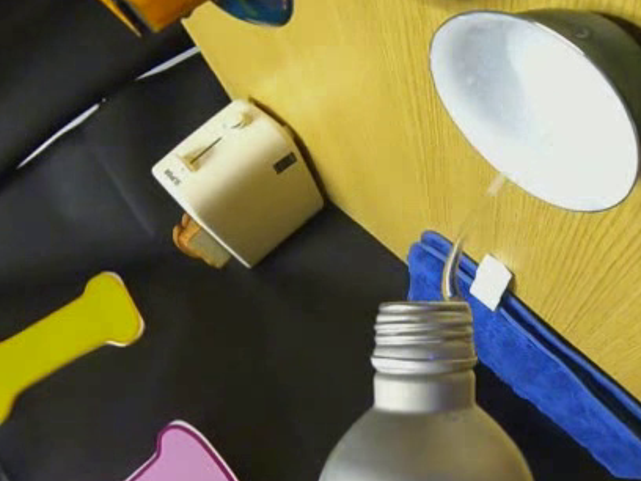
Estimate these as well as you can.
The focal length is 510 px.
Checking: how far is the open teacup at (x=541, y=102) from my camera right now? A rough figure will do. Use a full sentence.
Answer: The range from the camera to the open teacup at (x=541, y=102) is 11 centimeters.
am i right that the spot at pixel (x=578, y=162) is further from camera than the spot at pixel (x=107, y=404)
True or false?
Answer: false
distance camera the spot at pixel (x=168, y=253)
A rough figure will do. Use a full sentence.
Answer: The depth of the spot at pixel (x=168, y=253) is 65 centimeters.
